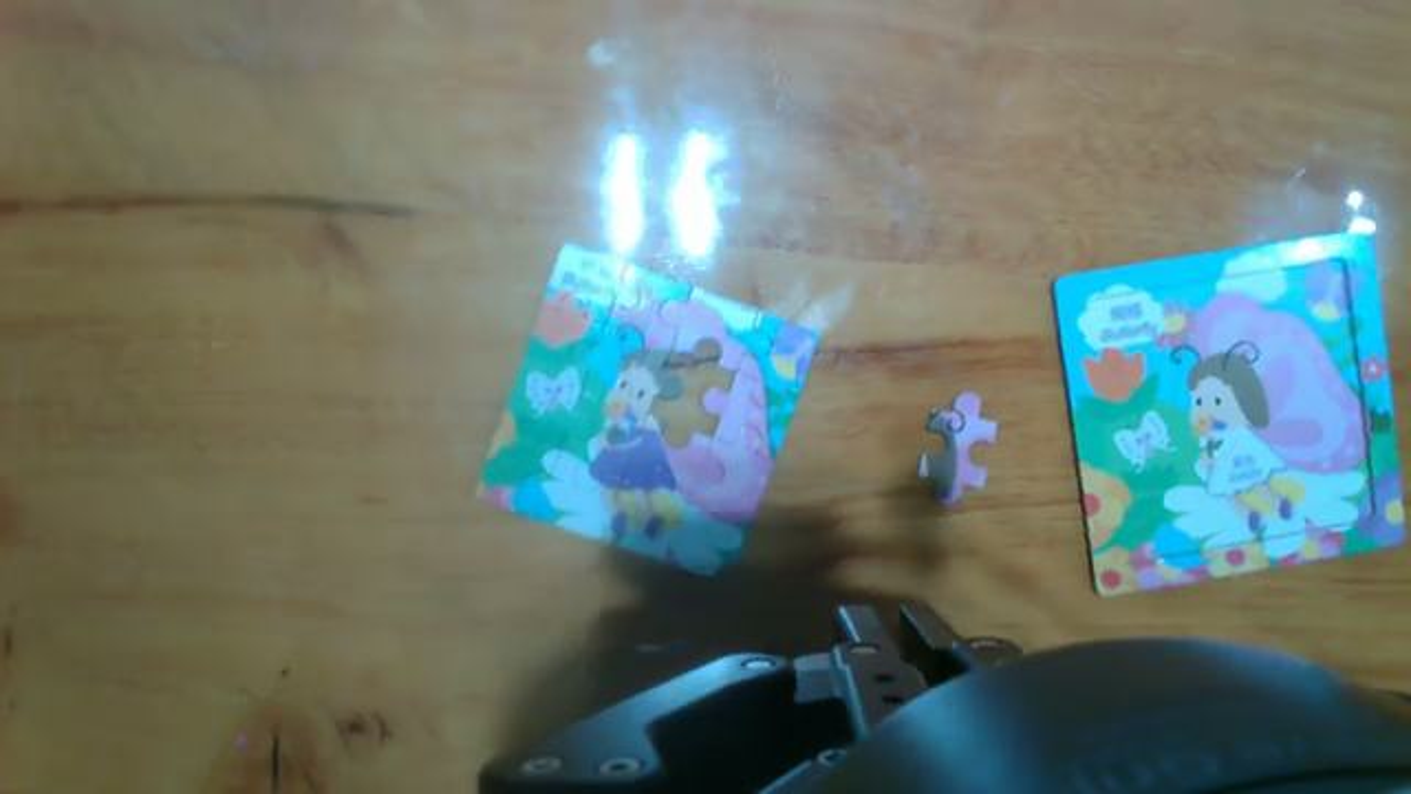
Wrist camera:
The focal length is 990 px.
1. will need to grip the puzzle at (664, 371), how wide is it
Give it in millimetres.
119 millimetres.
